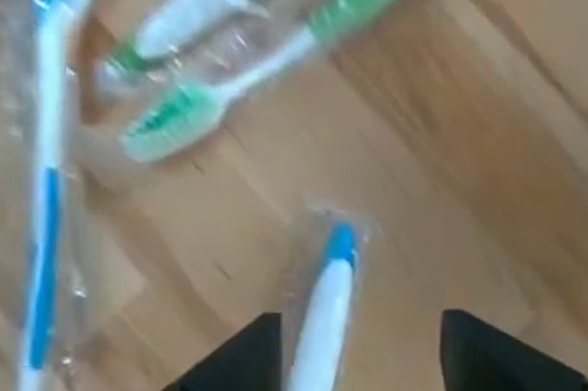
Q: You're trying to reach the green toothbrush @ (184, 116). Move left or right?
A: Left
Q: From the fingertips, how would one move along the gripper's axes to arrive at the blue-and-white toothbrush @ (313, 378)? Round it.
A: 1 centimeter left, 4 centimeters down, 4 centimeters forward
Q: Operator here: in the gripper camera, should I jog up or down to aim at the green toothbrush @ (184, 116)?
A: Up
